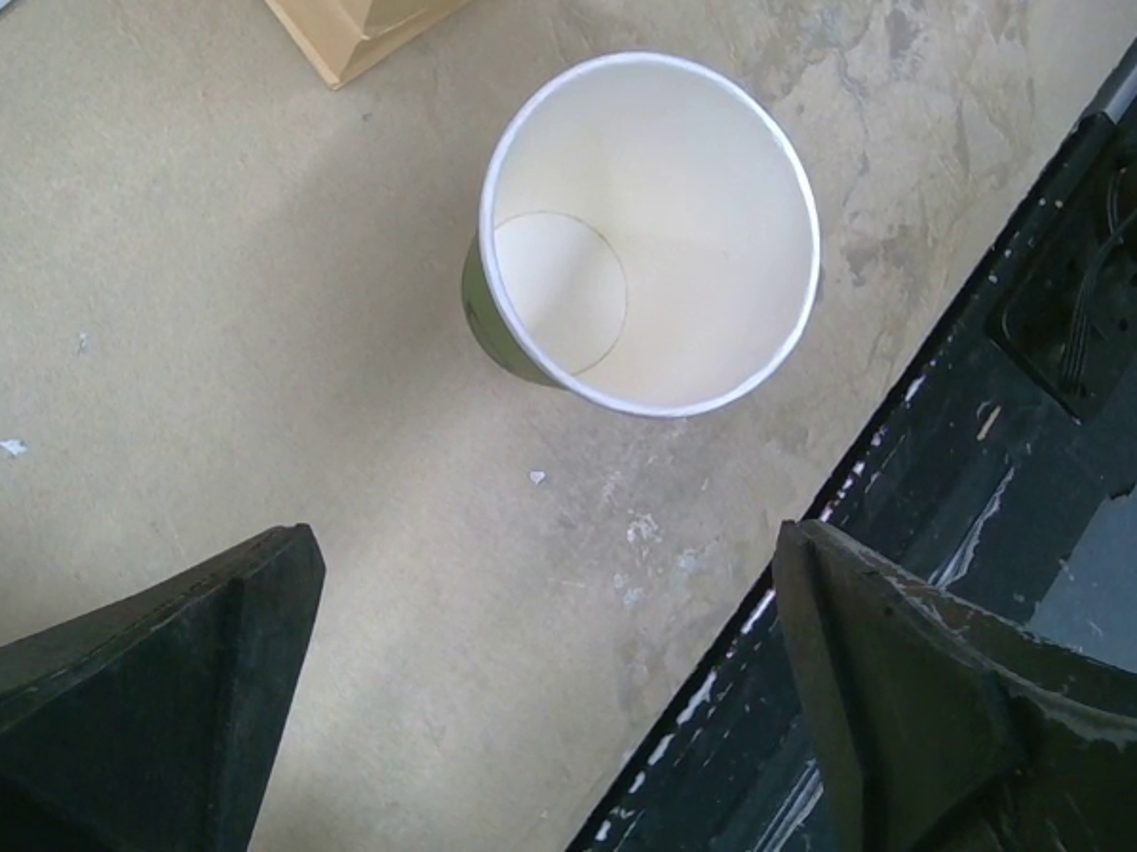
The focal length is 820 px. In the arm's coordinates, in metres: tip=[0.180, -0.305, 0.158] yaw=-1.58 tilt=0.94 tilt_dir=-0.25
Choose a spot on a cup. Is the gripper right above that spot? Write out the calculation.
Cup: pixel (643, 261)
Going straight down, the gripper lands at: (441, 501)
Offset right in the picture ≈ 0.069 m
Offset up in the picture ≈ 0.087 m
Picture right, in the arm's axes = (cos(yaw), sin(yaw)) = (cos(-1.58), sin(-1.58)) = (-0.009, -1.000)
Picture up, in the arm's axes = (-sin(yaw), cos(yaw)) = (1.000, -0.009)
Move = offset right × picture right + offset up × picture up = 0.069 × (-0.009, -1.000) + 0.087 × (1.000, -0.009) = (0.086, -0.070) m
Target = tip + move = (0.180, -0.305) + (0.086, -0.070) = (0.266, -0.375) m
Length of the move = √(0.086² + (-0.070)²) = 0.111 m
Lined up (within 0.02 m)? 0.111 ≥ 0.02, so no
